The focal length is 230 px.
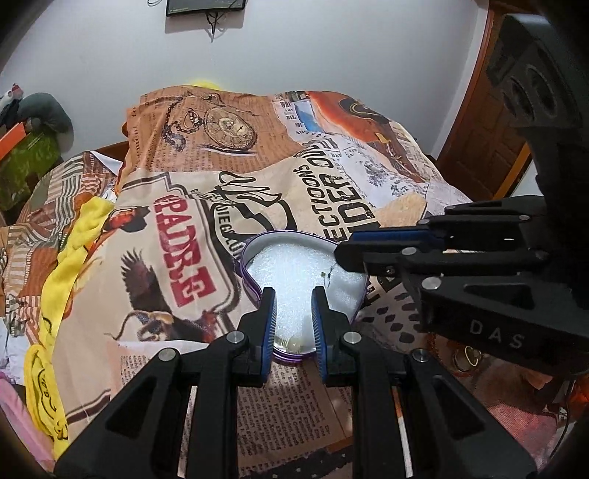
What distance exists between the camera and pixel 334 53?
3.339 feet

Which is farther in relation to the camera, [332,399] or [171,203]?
[171,203]

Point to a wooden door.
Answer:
[485, 122]

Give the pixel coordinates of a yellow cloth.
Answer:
(77, 235)

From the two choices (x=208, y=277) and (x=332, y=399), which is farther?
(x=208, y=277)

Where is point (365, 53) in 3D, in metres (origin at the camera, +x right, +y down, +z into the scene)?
(0.449, -1.177, 1.036)

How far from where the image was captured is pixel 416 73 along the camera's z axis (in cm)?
119.2

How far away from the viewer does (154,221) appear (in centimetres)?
19.7

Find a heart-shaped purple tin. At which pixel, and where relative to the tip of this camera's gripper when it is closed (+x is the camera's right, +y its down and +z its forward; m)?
[254, 243], offset (-0.032, -0.030, 0.047)

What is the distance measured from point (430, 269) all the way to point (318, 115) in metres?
0.653

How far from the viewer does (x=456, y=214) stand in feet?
0.366

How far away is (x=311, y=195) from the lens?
26.1cm

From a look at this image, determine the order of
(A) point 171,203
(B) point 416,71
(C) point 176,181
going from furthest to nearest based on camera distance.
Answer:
(B) point 416,71 → (C) point 176,181 → (A) point 171,203

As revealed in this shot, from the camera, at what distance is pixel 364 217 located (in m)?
0.252

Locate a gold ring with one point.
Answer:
(294, 343)

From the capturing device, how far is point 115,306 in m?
0.133

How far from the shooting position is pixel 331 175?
1.010ft

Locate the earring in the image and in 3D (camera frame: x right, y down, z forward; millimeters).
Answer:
[327,273], at (25, 28, 174)

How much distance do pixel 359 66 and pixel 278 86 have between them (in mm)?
553

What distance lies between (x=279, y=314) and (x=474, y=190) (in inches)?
82.85

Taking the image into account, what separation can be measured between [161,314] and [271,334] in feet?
0.368

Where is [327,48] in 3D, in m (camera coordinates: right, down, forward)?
(0.189, -1.121, 0.981)
